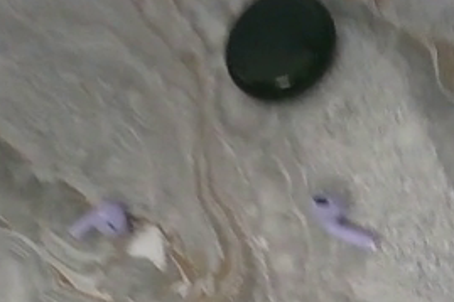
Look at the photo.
(1) need width of the black round puck located at <281, 41>
A. 0.7 inches
B. 1.9 inches
C. 1.1 inches
D. 0.4 inches
Solution: B
(2) In three-dimensional space, how far apart are the small lilac earbud located at <108, 218> and the black round puck located at <281, 41>?
A. 7.7 inches
B. 13.2 inches
C. 2.6 inches
D. 4.4 inches
Solution: D
